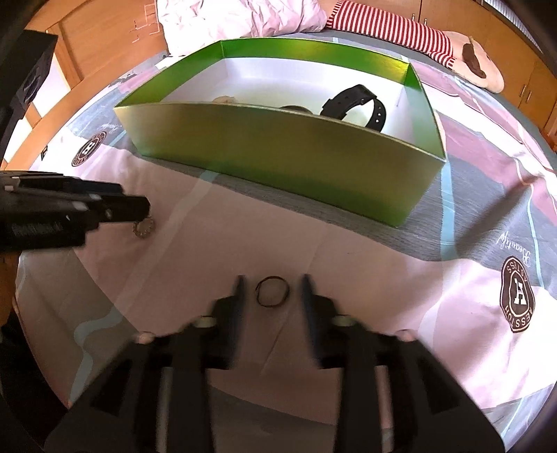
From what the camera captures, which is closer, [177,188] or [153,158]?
[177,188]

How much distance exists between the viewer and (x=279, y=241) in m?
0.145

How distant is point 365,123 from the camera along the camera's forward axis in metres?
0.206

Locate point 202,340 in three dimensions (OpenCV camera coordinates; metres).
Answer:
(-0.026, 0.041, 0.066)

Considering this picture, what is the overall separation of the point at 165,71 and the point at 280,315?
10.92 inches

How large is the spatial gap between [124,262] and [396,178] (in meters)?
0.204

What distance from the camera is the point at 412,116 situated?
0.152m

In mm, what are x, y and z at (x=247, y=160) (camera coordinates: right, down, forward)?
(-20, -48, 149)

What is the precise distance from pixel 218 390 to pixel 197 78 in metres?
0.340

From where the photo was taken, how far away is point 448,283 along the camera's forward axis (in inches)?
4.62

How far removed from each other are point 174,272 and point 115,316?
0.217 ft

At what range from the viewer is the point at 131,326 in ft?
0.387

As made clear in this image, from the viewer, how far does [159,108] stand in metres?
0.127

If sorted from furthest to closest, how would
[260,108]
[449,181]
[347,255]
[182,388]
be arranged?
[449,181]
[347,255]
[260,108]
[182,388]

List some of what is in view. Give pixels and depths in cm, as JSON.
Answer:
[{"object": "bedspread", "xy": [383, 265], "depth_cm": 13.1}]

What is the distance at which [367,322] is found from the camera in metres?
0.114

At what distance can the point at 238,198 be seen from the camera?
0.164m

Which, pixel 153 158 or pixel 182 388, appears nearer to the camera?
pixel 182 388
